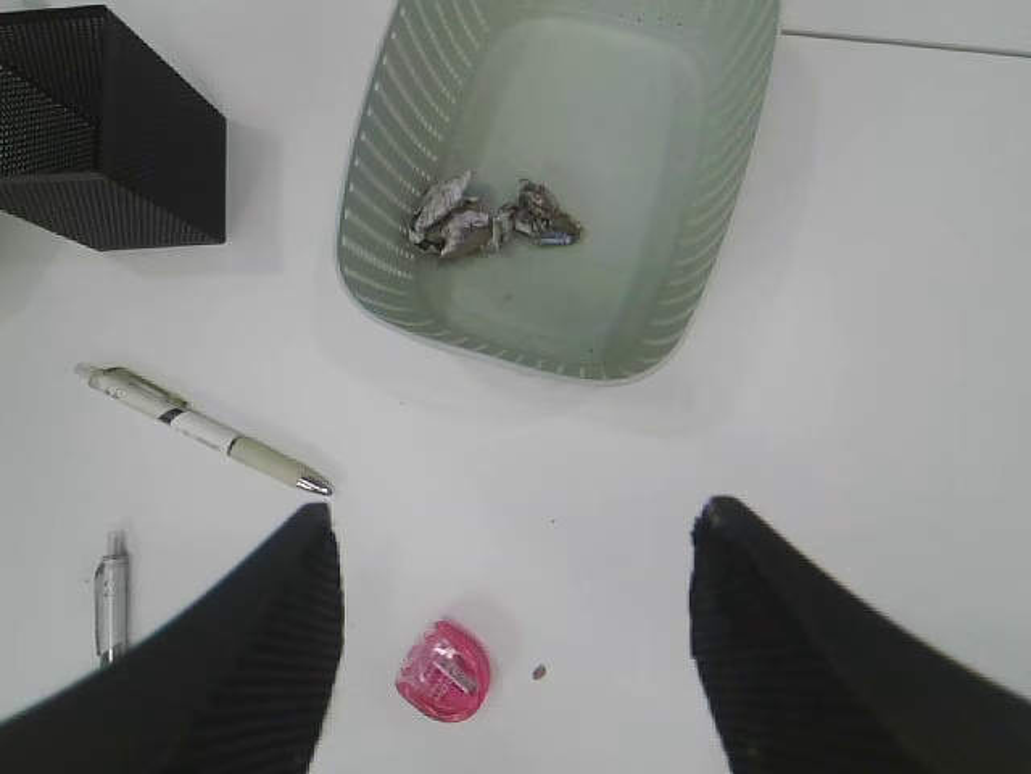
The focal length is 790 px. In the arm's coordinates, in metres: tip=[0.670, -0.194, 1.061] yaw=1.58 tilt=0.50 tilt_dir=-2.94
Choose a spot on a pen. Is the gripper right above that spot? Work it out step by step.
Pen: pixel (116, 382)
Where the gripper would land: (556, 439)
Gap right in the image ≈ -0.224 m
Gap up in the image ≈ 0.030 m
Image right, in the arm's axes = (cos(yaw), sin(yaw)) = (cos(1.58), sin(1.58)) = (-0.009, 1.000)
Image up, in the arm's axes = (-sin(yaw), cos(yaw)) = (-1.000, -0.009)
Move = gap right * image right + gap up * image up = -0.224 * (-0.009, 1.000) + 0.030 * (-1.000, -0.009) = (-0.028, -0.224) m
Target = tip + move = (0.670, -0.194) + (-0.028, -0.224) = (0.642, -0.418) m
Length of the move = sqrt((-0.028)^2 + (-0.224)^2) = 0.226 m
Lined up (within 0.02 m)? 0.226 >= 0.02, so no
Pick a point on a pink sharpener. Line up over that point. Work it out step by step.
Pink sharpener: pixel (445, 673)
Where the gripper would land: (556, 439)
Gap right in the image ≈ -0.052 m
Gap up in the image ≈ -0.106 m
Image right, in the arm's axes = (cos(yaw), sin(yaw)) = (cos(1.58), sin(1.58)) = (-0.009, 1.000)
Image up, in the arm's axes = (-sin(yaw), cos(yaw)) = (-1.000, -0.009)
Move = gap right * image right + gap up * image up = -0.052 * (-0.009, 1.000) + (-0.106) * (-1.000, -0.009) = (0.106, -0.051) m
Target = tip + move = (0.670, -0.194) + (0.106, -0.051) = (0.776, -0.245) m
Length of the move = sqrt(0.106^2 + (-0.051)^2) = 0.118 m
Already lined up (within 0.02 m)? 0.118 >= 0.02, so no
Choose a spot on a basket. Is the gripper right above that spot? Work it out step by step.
Basket: pixel (624, 105)
Where the gripper would land: (556, 439)
Gap right in the image ≈ 0.037 m
Gap up in the image ≈ 0.172 m
Image right, in the arm's axes = (cos(yaw), sin(yaw)) = (cos(1.58), sin(1.58)) = (-0.009, 1.000)
Image up, in the arm's axes = (-sin(yaw), cos(yaw)) = (-1.000, -0.009)
Move = gap right * image right + gap up * image up = 0.037 * (-0.009, 1.000) + 0.172 * (-1.000, -0.009) = (-0.172, 0.035) m
Target = tip + move = (0.670, -0.194) + (-0.172, 0.035) = (0.498, -0.159) m
Length of the move = sqrt((-0.172)^2 + 0.035^2) = 0.176 m
Lined up (within 0.02 m)? 0.176 >= 0.02, so no
